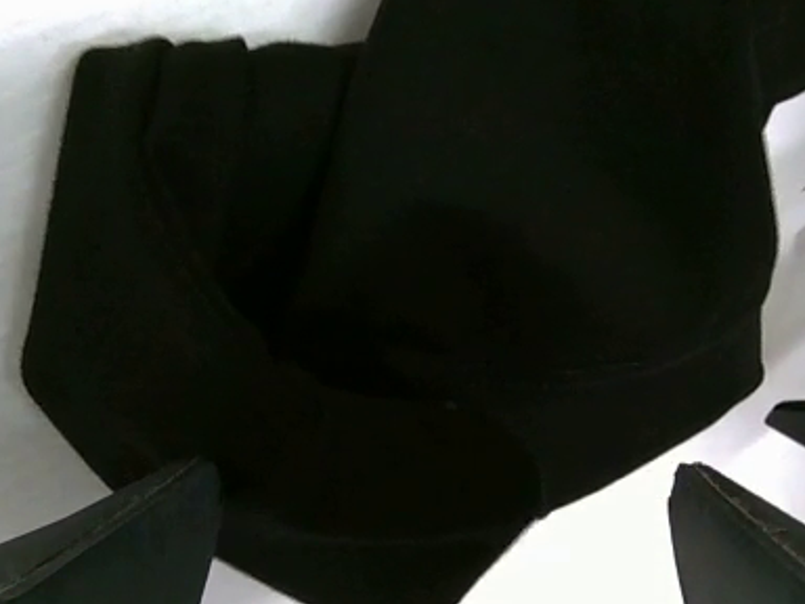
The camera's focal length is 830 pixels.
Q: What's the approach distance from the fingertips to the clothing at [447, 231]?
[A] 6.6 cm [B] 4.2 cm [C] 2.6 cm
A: A
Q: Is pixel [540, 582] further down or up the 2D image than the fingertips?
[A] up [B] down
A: B
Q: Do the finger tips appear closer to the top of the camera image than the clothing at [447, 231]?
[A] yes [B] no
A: B
